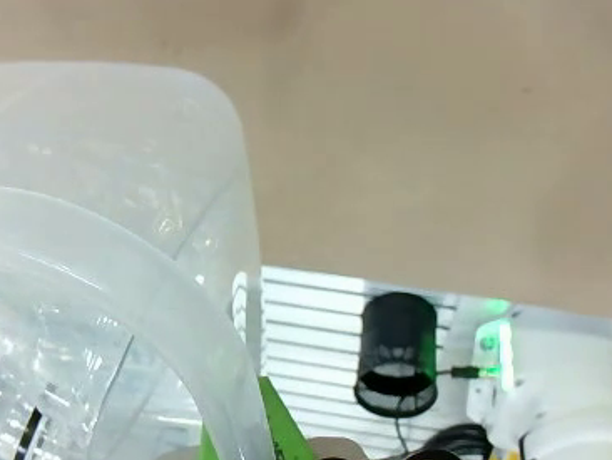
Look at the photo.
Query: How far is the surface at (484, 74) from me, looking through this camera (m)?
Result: 0.317 m
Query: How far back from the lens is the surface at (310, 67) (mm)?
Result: 328 mm
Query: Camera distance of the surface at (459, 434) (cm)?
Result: 72.6 cm
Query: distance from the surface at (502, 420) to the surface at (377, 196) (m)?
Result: 0.305 m
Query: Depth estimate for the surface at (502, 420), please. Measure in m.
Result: 0.549 m
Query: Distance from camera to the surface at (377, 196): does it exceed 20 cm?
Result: yes
